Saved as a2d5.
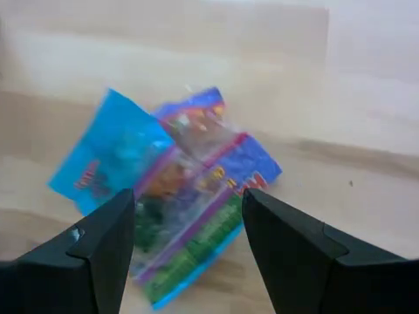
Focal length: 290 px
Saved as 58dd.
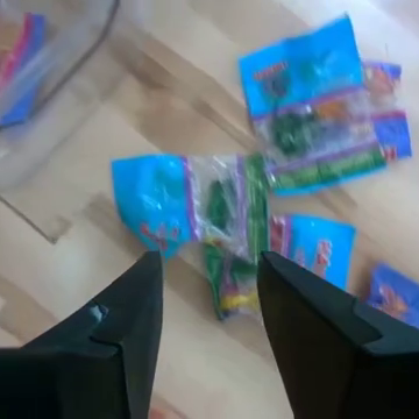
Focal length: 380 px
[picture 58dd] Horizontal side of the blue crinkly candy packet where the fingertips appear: left
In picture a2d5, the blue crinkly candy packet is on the left.
